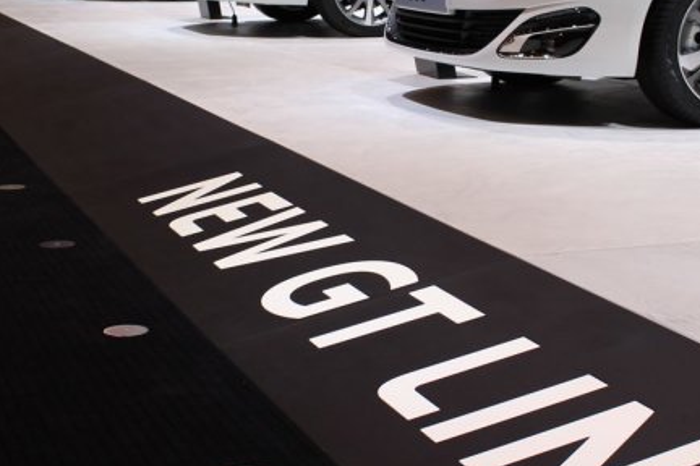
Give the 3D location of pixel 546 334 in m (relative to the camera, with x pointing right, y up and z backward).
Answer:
(0.41, -0.21, -3.33)

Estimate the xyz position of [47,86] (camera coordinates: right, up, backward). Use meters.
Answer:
(-1.45, 0.71, -7.64)

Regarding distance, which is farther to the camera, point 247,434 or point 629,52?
point 629,52

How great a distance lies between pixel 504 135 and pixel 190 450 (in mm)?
3397

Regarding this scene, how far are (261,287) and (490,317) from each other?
2.00ft

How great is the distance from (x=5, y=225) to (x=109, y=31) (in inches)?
247

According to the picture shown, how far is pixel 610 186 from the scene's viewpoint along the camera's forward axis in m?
4.89

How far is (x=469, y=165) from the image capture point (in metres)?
5.30

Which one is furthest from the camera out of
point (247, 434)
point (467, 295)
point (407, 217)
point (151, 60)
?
point (151, 60)

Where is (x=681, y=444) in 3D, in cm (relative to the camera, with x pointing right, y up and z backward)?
(56, -35, -268)

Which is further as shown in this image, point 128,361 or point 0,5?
point 0,5

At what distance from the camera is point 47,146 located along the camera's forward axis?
5.92 m

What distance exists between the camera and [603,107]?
660 cm

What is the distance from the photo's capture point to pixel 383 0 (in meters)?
9.72

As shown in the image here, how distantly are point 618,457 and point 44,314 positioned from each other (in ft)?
4.86

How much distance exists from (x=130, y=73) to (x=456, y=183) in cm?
338

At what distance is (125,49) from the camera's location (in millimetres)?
9357

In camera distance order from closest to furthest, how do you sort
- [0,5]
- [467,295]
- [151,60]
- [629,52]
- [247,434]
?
[247,434], [467,295], [629,52], [151,60], [0,5]

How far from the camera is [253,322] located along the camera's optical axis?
11.5 feet

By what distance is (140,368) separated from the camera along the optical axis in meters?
3.18

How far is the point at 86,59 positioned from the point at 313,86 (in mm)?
1784

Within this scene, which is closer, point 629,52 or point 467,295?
point 467,295

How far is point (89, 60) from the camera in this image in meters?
8.62
